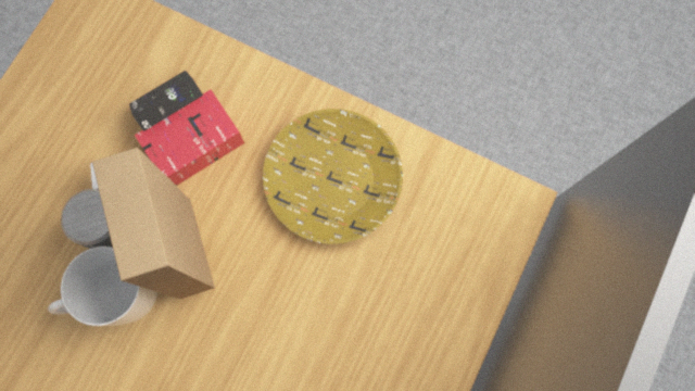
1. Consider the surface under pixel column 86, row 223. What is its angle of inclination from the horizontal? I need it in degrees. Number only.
0
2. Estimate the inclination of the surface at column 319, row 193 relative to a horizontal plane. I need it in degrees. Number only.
0
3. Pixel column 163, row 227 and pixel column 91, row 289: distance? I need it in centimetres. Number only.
26.4
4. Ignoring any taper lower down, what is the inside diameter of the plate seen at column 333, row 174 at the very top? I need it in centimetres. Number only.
19.2
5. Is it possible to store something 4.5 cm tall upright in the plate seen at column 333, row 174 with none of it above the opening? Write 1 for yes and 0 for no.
0
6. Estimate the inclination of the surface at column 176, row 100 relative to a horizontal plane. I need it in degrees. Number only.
39
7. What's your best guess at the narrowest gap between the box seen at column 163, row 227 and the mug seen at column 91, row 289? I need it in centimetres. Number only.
2.1
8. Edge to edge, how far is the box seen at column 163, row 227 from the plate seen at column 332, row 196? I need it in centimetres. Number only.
10.7
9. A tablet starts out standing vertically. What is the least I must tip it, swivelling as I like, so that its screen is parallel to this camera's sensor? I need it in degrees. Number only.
76
